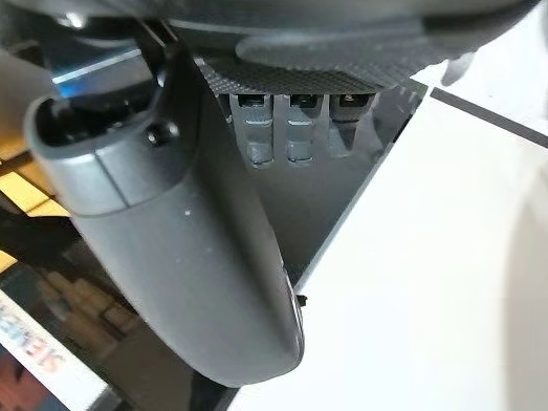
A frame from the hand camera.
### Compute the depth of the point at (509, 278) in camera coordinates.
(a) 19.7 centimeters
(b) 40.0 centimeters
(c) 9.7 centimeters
(b) 40.0 centimeters

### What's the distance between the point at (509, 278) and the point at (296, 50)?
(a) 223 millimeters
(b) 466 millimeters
(b) 466 millimeters

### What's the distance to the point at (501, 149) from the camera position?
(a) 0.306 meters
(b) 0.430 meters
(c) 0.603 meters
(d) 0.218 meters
(c) 0.603 meters

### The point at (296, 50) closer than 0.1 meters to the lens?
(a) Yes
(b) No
(a) Yes

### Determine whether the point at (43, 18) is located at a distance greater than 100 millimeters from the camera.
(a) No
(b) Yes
(a) No

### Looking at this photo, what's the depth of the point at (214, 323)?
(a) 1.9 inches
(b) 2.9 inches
(b) 2.9 inches

